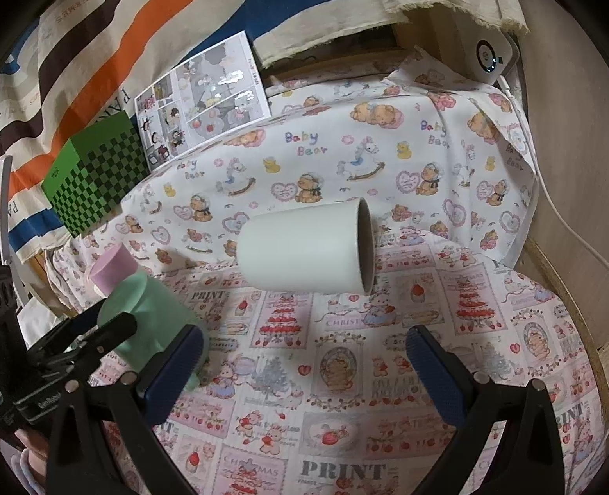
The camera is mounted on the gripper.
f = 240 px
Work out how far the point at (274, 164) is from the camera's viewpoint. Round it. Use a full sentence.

The point at (274, 164) sits 9 inches from the camera.

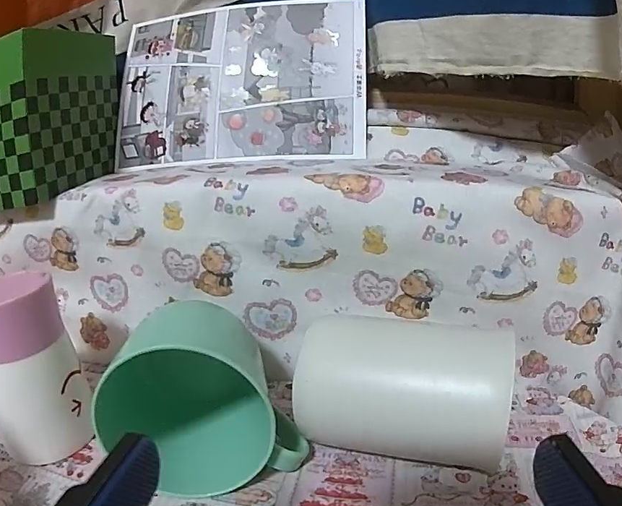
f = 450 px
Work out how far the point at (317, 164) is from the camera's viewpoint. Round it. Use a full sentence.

The point at (317, 164) sits 13 inches from the camera.

